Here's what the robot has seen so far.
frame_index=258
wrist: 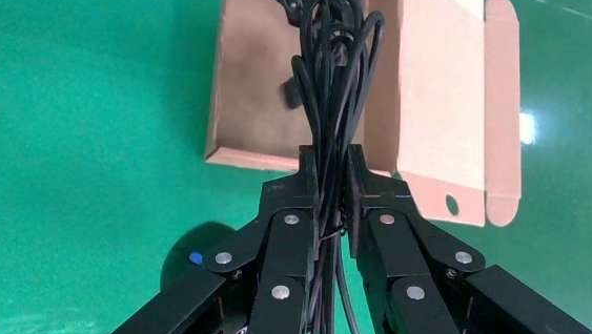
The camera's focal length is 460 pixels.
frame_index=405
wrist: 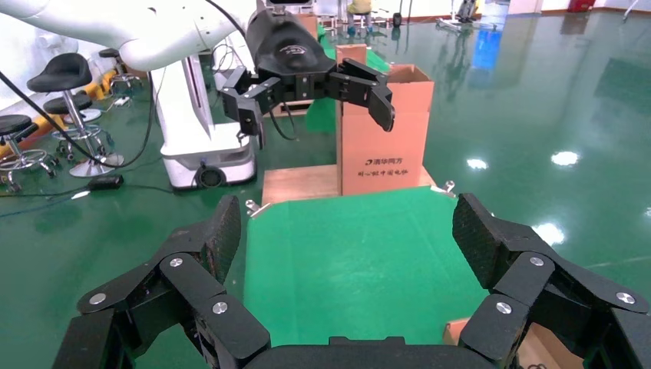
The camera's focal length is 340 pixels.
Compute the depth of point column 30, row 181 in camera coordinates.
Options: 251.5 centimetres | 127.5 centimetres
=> 251.5 centimetres
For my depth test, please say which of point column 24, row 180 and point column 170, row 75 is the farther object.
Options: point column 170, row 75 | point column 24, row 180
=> point column 24, row 180
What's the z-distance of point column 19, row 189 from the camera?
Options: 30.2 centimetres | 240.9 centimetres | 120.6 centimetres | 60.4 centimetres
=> 240.9 centimetres
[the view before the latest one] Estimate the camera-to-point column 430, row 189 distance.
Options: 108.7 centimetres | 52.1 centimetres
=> 52.1 centimetres
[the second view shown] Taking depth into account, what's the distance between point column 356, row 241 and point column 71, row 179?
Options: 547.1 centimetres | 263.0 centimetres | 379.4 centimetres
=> 263.0 centimetres
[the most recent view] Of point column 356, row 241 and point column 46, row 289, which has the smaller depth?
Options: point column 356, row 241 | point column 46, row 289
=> point column 356, row 241
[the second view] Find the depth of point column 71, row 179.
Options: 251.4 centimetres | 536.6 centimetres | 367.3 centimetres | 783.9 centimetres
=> 251.4 centimetres
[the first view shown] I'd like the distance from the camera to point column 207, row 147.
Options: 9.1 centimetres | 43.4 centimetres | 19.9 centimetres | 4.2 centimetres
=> 43.4 centimetres
